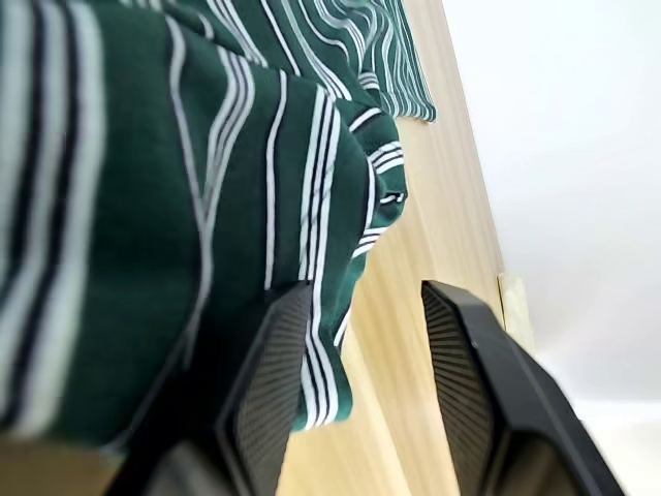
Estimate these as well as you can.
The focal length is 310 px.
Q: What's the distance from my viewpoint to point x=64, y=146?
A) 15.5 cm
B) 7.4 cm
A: B
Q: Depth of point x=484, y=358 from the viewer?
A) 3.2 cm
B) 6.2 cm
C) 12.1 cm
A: B
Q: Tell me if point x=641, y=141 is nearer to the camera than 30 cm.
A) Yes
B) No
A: B
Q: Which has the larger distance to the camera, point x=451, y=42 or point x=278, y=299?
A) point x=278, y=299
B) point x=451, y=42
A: B
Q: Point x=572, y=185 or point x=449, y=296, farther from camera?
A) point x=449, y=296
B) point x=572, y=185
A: B
